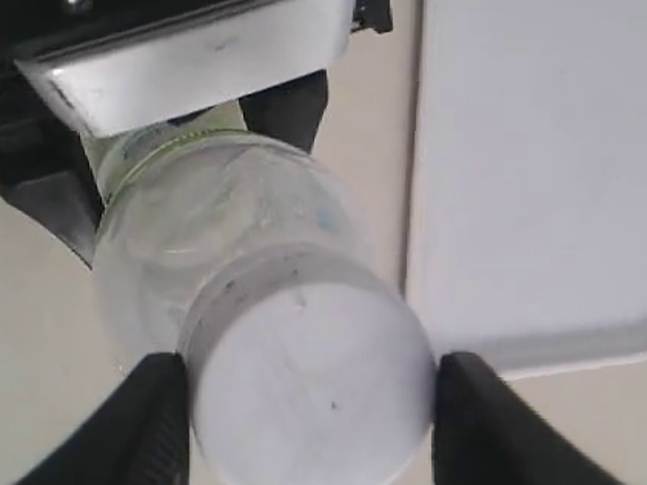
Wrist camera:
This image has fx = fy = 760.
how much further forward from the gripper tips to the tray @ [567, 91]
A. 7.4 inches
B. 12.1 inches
B.
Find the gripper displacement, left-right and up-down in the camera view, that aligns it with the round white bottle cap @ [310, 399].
left: 0.0 inches / up: 0.6 inches
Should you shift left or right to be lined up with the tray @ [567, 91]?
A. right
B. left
A.
